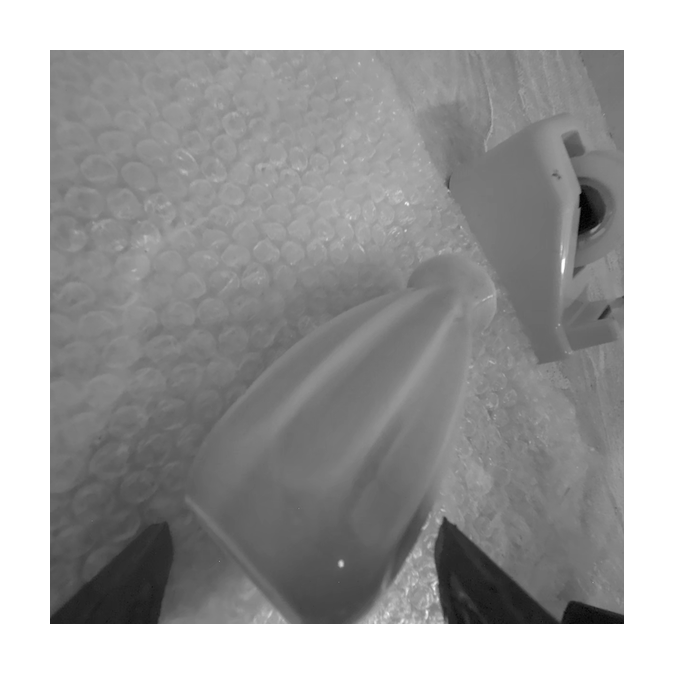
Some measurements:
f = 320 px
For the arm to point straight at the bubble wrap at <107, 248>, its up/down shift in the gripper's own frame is 69 mm up.
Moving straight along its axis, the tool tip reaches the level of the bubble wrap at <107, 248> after 35 mm.
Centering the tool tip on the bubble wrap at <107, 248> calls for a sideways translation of 60 mm left.
